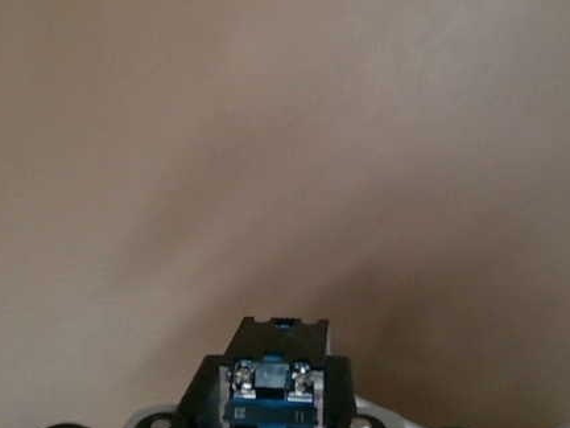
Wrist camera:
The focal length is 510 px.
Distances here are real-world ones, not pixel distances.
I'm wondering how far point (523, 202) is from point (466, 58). approx 10.5 centimetres
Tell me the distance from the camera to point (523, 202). Maybe 34.0 centimetres.
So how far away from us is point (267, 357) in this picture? Approximately 14.0 centimetres.
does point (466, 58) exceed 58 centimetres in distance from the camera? No
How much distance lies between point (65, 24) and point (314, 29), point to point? ~19.8 centimetres
